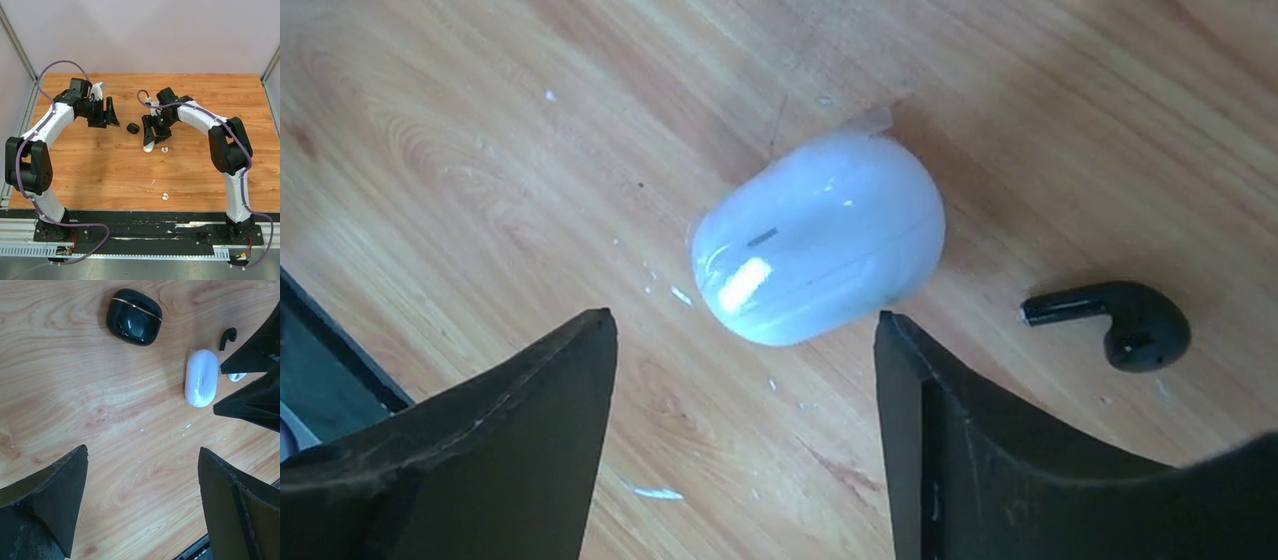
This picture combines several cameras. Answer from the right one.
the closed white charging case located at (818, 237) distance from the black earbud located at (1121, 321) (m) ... 0.062
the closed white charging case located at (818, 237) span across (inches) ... 1.5
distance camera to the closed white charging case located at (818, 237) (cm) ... 14.3
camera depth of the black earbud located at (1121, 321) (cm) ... 13.7
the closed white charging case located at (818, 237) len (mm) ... 59
